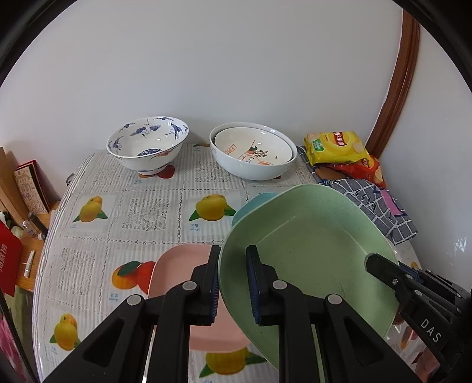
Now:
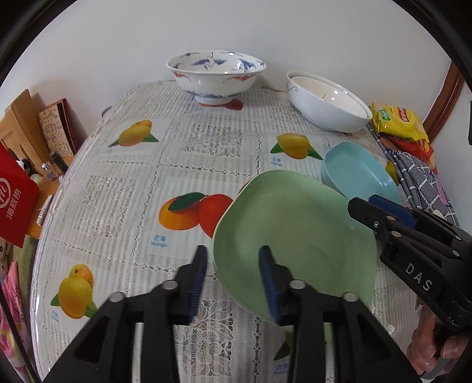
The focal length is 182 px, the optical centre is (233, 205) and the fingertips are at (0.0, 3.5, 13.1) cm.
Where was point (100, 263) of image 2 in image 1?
[79, 313]
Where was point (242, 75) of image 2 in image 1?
[163, 152]
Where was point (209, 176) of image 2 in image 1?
[143, 247]
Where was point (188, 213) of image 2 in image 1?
[130, 277]
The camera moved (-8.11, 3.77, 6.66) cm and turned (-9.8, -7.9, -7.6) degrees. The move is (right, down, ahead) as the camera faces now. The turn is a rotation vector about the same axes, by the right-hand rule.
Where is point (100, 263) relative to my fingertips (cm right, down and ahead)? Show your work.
In image 1: (79, 313)
Lens distortion: too large to triangulate
Depth by eye ≈ 14.4 cm
Right of the camera ≈ -13.8 cm
Down from the camera ≈ 6.1 cm
Offset = (right, down, depth) - fingertips = (-13.8, 6.1, 14.4) - (0.0, 3.5, 13.1) = (-13.8, 2.6, 1.3) cm
Between the fingers? no
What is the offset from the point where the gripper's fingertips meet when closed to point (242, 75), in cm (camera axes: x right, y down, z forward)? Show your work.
In image 1: (163, 152)
Lens distortion: too large to triangulate
Depth by eye ≈ 22.1 cm
Right of the camera ≈ 1.5 cm
Down from the camera ≈ -19.4 cm
Offset = (right, down, depth) - fingertips = (1.5, -19.4, 22.1) - (0.0, 3.5, 13.1) = (1.5, -22.9, 9.0) cm
Between the fingers? no
